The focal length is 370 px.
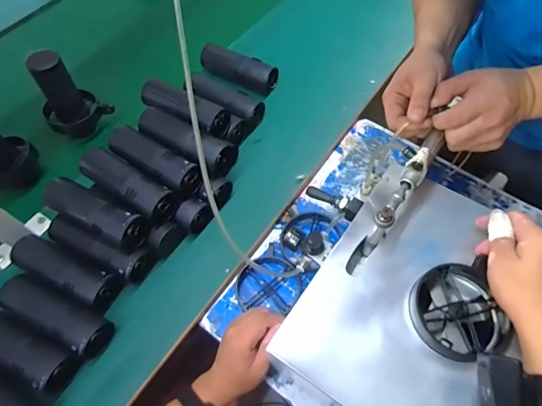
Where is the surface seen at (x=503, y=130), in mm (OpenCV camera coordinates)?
(275, -86, 432)

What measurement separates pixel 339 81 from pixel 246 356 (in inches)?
22.91

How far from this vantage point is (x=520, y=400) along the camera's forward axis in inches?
12.29

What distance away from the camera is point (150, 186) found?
21.95 inches

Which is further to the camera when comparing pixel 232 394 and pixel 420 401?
pixel 232 394

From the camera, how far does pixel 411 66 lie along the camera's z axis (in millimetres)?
474

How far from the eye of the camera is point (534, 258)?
0.349m

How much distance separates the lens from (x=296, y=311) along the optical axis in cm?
42.5

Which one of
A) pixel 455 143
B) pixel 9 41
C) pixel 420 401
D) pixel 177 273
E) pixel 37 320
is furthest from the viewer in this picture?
pixel 9 41

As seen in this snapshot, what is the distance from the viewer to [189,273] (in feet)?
2.029

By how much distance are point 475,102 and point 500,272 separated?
0.622 ft

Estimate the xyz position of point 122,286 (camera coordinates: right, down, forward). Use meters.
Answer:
(-0.228, 0.128, 0.581)

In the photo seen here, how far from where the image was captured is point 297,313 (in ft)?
1.390

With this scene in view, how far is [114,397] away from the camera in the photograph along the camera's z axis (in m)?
0.533

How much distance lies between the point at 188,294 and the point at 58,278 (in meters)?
0.189

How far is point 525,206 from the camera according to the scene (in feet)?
2.106

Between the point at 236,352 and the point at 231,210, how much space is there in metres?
0.247

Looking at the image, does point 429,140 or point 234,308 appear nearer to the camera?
point 429,140

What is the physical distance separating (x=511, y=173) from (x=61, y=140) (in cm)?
87.5

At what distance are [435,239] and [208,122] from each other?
0.393 metres

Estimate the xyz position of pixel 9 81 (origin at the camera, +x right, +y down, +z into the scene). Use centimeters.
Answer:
(-67.7, -31.5, 99.1)

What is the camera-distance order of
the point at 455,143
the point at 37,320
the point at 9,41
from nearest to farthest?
1. the point at 455,143
2. the point at 37,320
3. the point at 9,41

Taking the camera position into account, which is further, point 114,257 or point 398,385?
point 114,257
